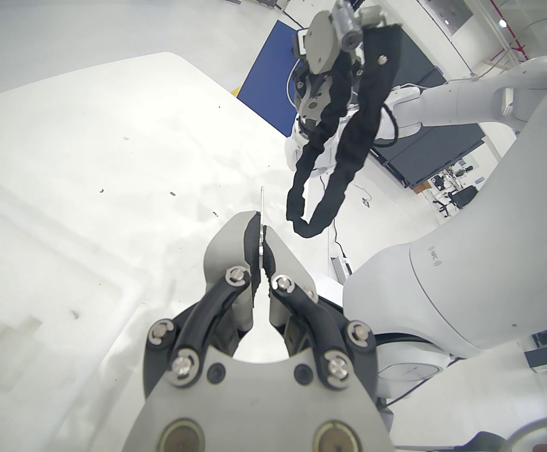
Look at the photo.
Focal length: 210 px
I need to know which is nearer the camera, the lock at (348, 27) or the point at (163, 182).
The lock at (348, 27) sits closer.
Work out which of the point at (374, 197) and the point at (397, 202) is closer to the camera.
The point at (374, 197) is the nearer one.
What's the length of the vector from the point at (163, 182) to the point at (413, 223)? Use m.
I'd say 4.12 meters.
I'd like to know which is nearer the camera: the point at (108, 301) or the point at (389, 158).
That's the point at (108, 301).
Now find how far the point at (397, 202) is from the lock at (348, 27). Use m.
They're about 4.08 meters apart.
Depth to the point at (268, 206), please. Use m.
Looks like 0.49 meters.
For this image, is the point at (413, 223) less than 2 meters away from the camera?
no
